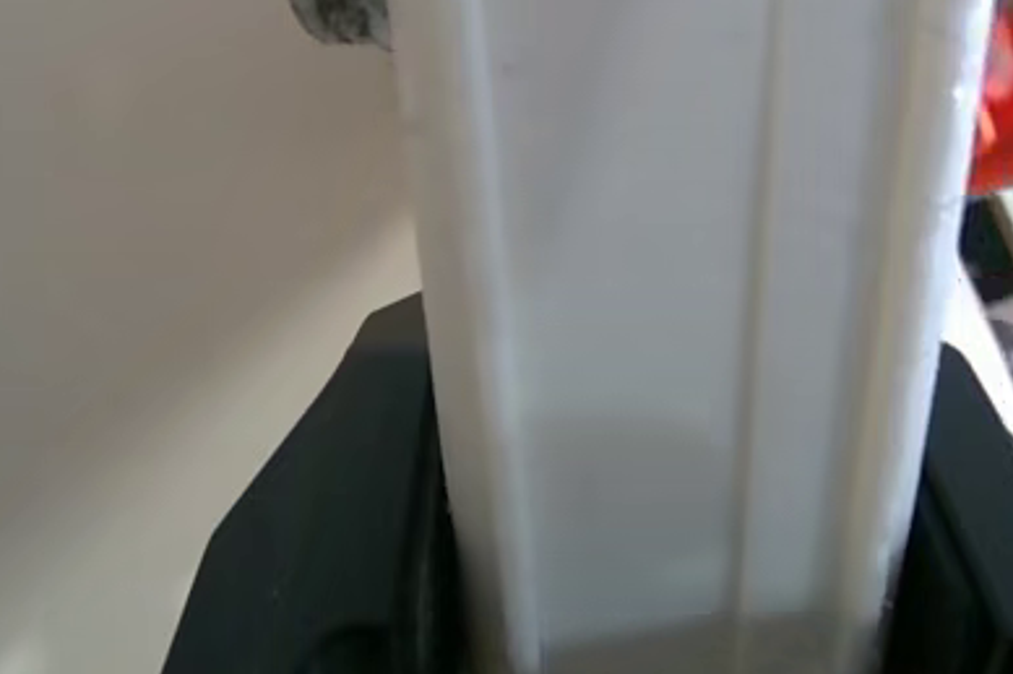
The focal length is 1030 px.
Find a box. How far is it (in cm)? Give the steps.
Position in the image: (701, 188)
Edge pixels: (417, 227), (957, 227)
Size in pixels = 957 - 417 = 540 px
True size ≈ 3.0 cm
Distance = focal length * true size / size in pixels = 1030 * 3.0 / 540 = 5.7 cm
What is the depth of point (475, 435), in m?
0.060
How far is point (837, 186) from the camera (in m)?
0.057
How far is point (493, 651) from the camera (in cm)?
6.5
